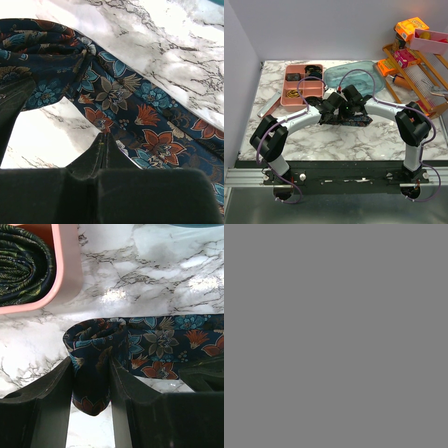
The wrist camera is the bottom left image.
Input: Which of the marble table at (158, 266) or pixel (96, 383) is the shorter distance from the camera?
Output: Closer: pixel (96, 383)
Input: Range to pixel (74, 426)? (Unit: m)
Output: 0.231 meters from the camera.
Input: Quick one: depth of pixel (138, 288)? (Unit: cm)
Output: It's roughly 19.5 centimeters from the lens.
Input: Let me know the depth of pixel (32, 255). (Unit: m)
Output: Its depth is about 0.132 meters.
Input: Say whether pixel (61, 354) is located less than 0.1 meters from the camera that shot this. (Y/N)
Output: N
